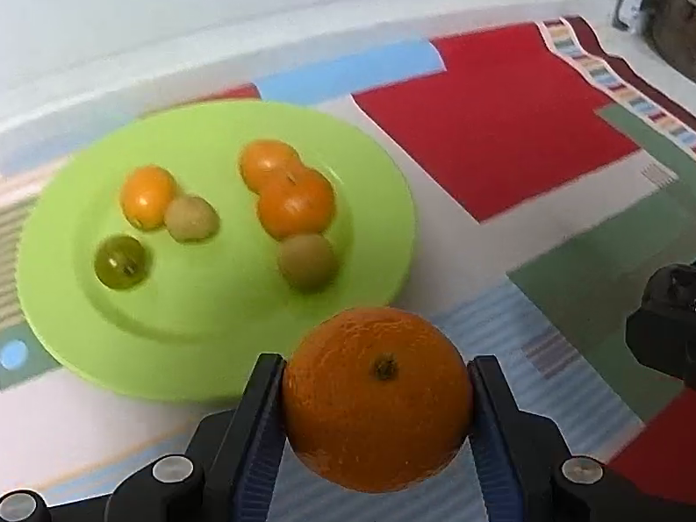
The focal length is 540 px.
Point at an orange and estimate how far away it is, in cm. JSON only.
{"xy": [375, 390], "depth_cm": 9.6}
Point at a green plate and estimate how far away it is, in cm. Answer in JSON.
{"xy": [185, 335], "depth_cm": 23.7}
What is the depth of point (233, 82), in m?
0.365
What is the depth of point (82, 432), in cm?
20.1
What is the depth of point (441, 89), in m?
0.407
